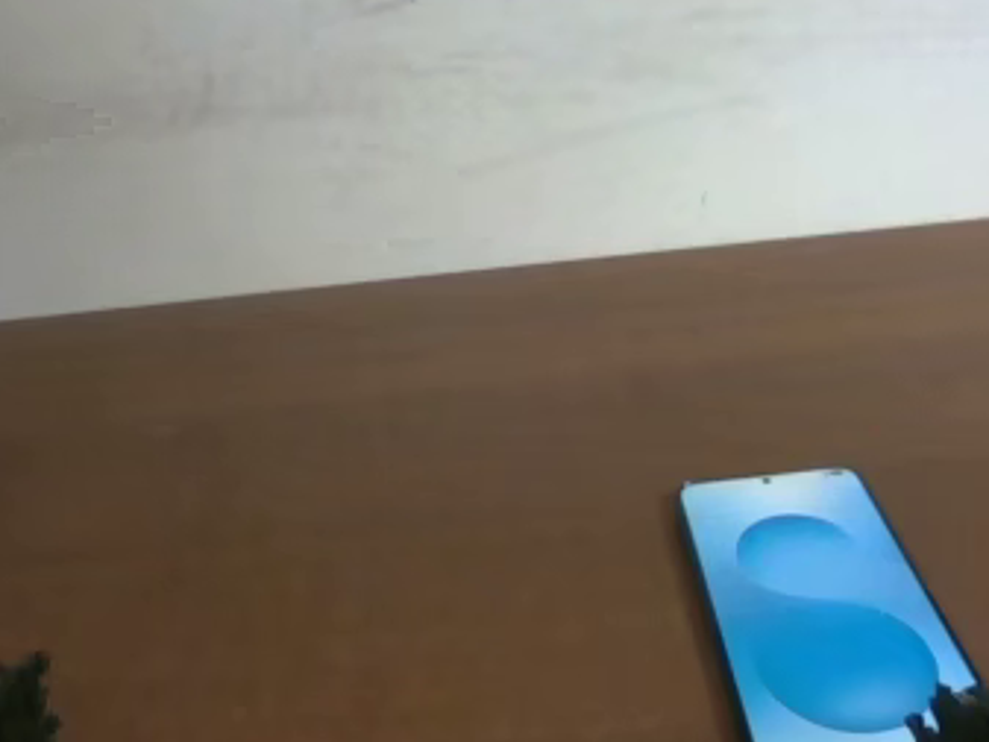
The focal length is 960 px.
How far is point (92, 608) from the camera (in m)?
0.381
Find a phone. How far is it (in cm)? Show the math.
Position in the image: (840, 649)
Edge pixels: (728, 677), (943, 617)
Apparent size = sqrt((943 - 728)^2 + (677 - 617)^2) = 223 px
True size ≈ 7.7 cm
Depth = focal length * true size / apparent size = 960 * 7.7 / 223 = 33.1 cm
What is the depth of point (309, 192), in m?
0.604
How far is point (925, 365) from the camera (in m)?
0.473
